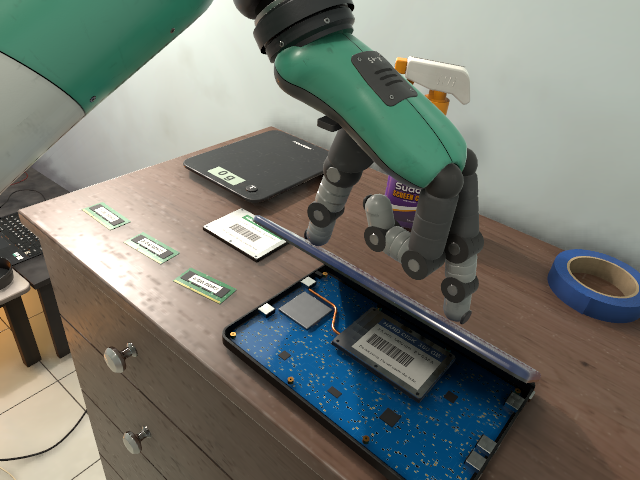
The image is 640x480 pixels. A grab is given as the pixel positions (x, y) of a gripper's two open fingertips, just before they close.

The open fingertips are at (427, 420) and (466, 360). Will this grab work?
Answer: No

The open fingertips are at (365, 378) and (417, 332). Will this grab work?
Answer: Yes

